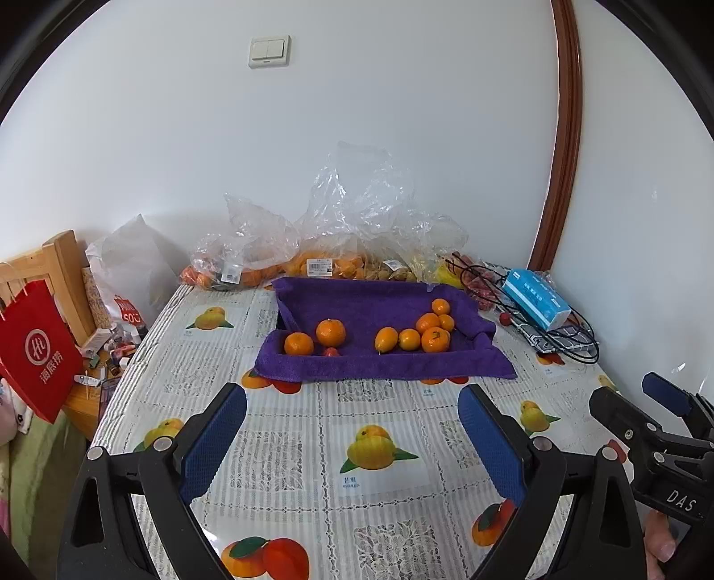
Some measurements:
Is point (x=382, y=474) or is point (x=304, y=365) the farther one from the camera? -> Point (x=304, y=365)
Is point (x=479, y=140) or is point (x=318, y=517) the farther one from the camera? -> Point (x=479, y=140)
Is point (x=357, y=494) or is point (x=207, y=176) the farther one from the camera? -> Point (x=207, y=176)
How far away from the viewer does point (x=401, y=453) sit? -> Approximately 27.2 cm
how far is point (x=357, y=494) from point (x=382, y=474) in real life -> Approximately 3.5 cm
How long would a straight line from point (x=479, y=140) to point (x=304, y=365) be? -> Approximately 65.2 cm
